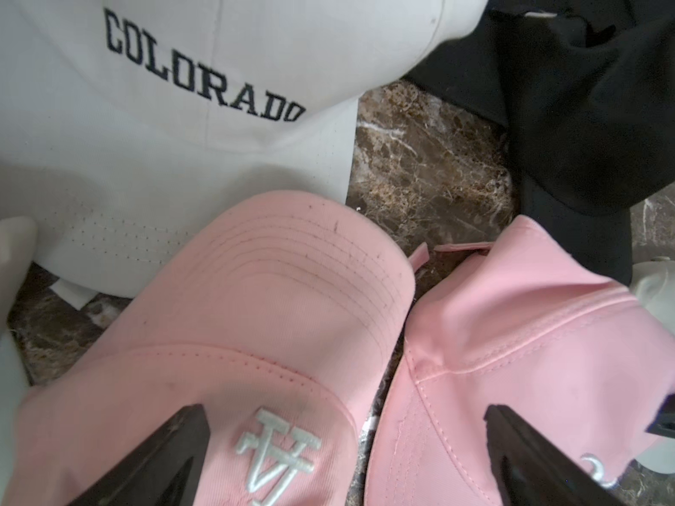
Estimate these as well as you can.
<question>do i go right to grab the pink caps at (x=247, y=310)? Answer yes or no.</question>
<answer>no</answer>
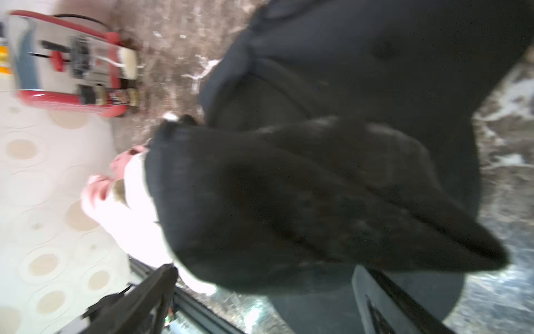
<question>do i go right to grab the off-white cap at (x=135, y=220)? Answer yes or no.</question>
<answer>no</answer>
